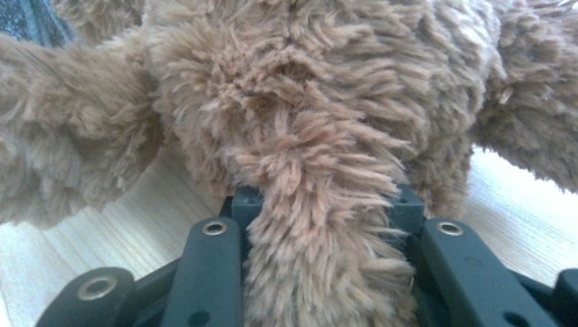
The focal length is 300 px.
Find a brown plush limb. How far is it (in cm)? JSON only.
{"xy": [81, 138], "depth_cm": 9.2}
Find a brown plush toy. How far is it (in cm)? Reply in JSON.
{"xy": [326, 100], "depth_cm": 7.3}
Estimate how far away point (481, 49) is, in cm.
7.4
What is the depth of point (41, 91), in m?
0.084
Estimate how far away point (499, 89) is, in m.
0.090
